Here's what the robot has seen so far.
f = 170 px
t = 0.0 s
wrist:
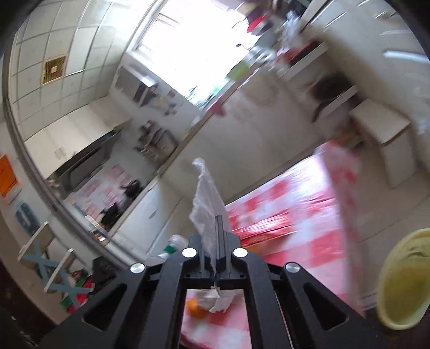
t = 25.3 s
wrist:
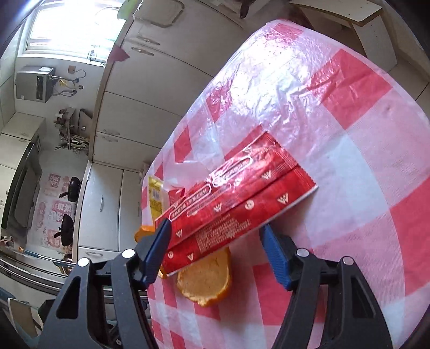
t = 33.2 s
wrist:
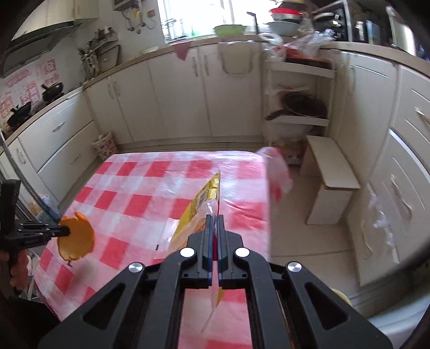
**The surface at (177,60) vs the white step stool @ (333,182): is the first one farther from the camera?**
yes

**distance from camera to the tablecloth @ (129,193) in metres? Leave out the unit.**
0.36

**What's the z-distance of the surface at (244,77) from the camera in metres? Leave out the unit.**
0.89

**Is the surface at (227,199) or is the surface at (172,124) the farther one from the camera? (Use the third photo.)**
surface at (172,124)

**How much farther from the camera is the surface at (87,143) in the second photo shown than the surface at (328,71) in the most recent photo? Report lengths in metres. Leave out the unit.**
0.92

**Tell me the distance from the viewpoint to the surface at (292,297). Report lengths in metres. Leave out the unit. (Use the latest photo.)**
0.05

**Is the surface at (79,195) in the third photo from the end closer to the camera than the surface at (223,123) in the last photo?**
no

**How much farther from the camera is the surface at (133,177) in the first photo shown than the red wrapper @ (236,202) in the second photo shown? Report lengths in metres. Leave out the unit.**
2.04

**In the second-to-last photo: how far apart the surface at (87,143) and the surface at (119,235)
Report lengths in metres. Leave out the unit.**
1.19

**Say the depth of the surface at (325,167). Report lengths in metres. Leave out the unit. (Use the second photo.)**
0.10

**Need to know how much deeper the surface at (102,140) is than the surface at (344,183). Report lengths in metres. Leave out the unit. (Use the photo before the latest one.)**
1.05

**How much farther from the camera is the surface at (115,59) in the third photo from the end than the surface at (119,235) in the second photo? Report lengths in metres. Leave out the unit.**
0.31

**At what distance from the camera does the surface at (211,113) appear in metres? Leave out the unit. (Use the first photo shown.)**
1.21

